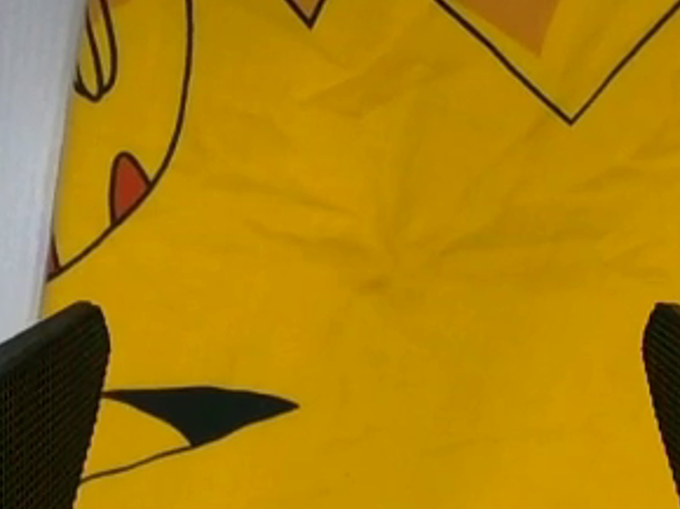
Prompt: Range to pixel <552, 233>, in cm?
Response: About 29.8 centimetres

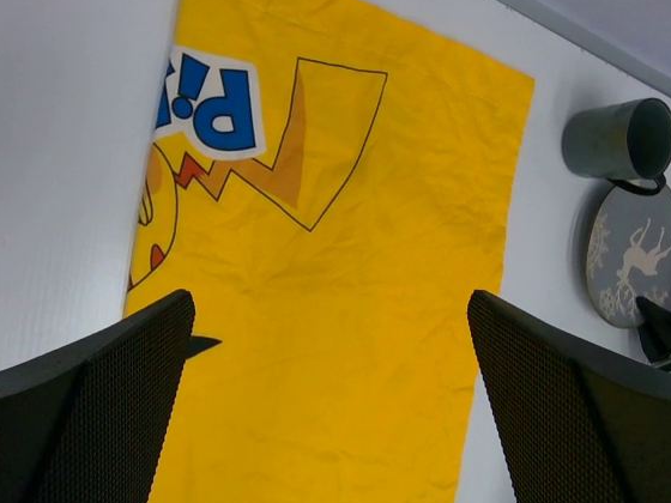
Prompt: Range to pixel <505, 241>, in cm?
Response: About 53.8 centimetres

